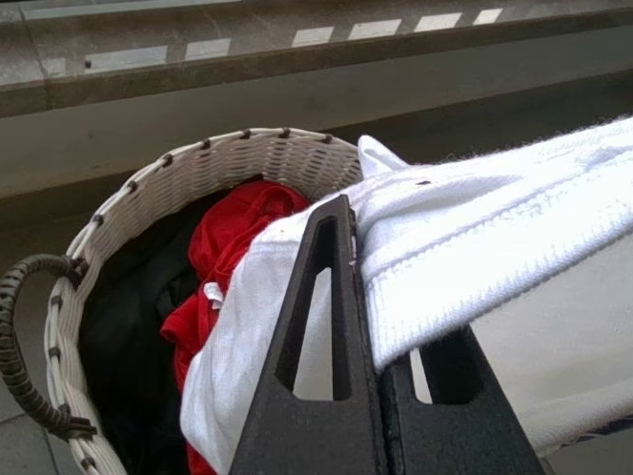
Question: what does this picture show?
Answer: a black gripper pinching a white ribbed-edge cloth at a woven basket with red and dark fabric inside.

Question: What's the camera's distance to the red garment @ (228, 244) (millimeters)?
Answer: About 532 millimeters.

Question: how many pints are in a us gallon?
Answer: there are 8 us pints in a us gallon.

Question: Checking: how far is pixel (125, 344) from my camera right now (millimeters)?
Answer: About 487 millimeters.

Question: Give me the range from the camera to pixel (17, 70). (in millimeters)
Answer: About 604 millimeters.

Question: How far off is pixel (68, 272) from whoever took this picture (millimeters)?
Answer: About 461 millimeters.

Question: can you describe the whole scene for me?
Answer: a black gripper is holding a piece of white fabric with a ribbed edge over a pale woven basket. inside the basket there's red and dark fabric, along with some of the white cloth. behind it is a ledge with patches of light falling across it.

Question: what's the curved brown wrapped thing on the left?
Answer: a basket handle

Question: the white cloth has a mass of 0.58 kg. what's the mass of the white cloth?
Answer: 0.58 kg

